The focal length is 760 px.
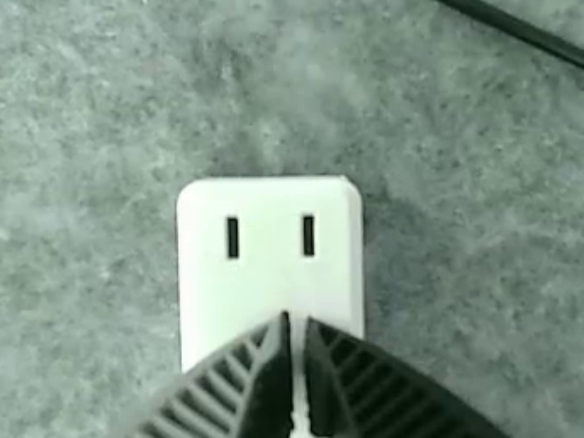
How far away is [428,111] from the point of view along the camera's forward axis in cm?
14.1

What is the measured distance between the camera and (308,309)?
0.129 metres

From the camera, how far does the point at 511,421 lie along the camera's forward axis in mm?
143

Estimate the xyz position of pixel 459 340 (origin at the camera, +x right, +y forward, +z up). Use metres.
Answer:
(0.032, 0.143, -0.023)

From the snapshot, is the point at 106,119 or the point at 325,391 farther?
the point at 106,119

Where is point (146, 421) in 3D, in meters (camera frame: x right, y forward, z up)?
(-0.018, 0.101, -0.026)

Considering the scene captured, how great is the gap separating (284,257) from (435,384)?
3.4cm

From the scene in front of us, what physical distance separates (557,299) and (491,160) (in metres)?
0.029

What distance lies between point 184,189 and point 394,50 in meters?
0.047

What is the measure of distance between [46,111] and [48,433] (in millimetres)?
59

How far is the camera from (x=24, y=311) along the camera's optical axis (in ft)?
0.478

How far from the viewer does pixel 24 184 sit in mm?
144

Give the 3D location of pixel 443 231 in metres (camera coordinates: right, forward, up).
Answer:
(0.028, 0.142, -0.002)

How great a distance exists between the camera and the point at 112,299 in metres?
0.145

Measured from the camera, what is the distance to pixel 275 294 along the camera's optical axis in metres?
0.129

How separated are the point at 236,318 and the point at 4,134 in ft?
0.180

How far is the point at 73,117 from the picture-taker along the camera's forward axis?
14.3cm

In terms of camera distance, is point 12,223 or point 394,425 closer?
point 394,425

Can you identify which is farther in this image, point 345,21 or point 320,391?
point 345,21

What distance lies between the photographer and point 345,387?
4.28 inches

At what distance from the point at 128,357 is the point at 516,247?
0.075 m
